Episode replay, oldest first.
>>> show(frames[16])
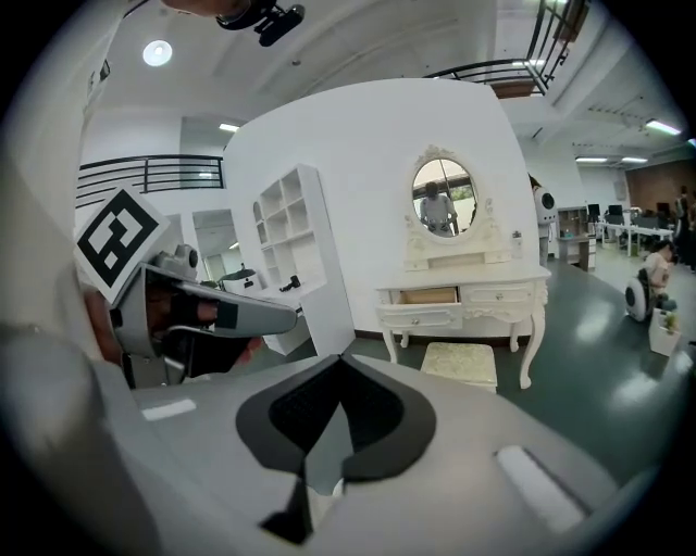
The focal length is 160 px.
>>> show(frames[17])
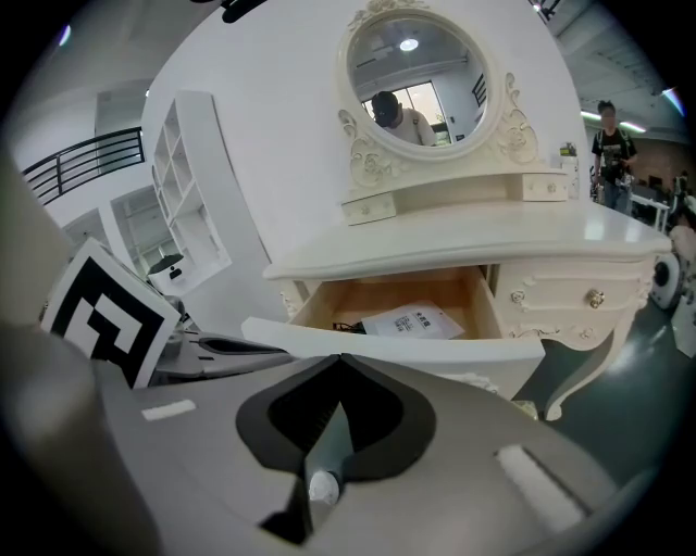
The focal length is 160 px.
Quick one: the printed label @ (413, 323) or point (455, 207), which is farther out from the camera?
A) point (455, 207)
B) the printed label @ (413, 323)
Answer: A
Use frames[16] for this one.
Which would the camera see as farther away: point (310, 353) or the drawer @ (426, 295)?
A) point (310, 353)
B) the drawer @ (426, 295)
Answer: A
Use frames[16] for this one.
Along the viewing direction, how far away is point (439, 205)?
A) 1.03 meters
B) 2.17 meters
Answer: A
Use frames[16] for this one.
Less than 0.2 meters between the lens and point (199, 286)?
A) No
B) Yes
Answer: B
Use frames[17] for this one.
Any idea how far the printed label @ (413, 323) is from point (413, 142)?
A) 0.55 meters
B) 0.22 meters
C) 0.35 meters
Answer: A
